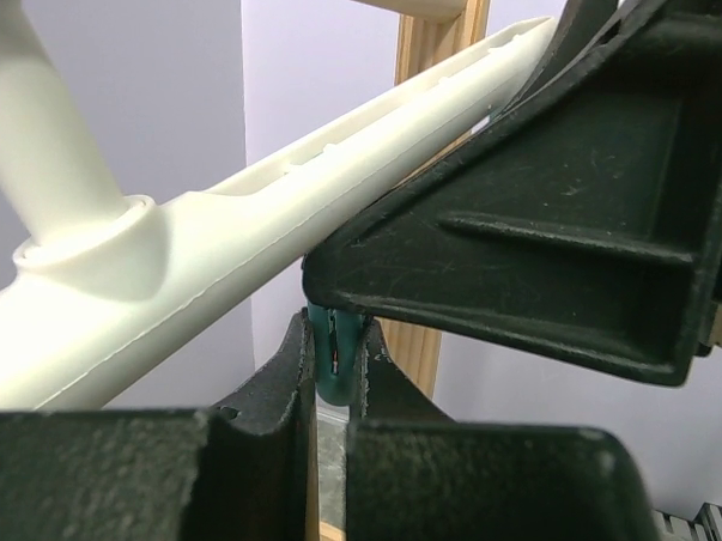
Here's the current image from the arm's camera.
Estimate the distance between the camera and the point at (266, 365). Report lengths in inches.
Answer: 3.9
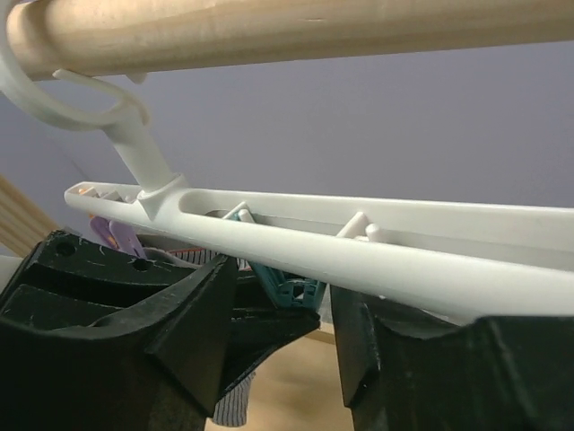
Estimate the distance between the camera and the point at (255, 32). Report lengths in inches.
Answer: 3.6
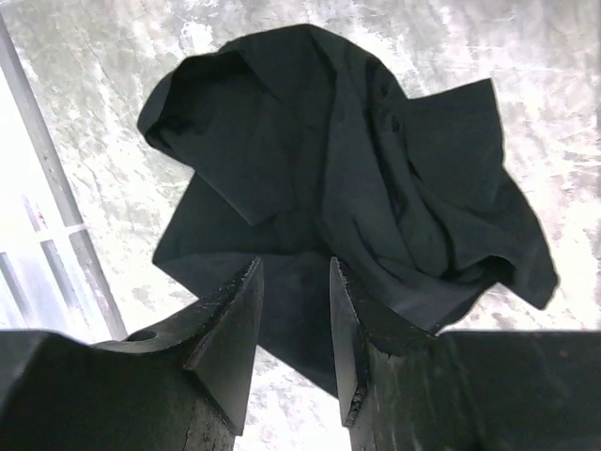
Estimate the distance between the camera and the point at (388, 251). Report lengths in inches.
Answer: 6.1
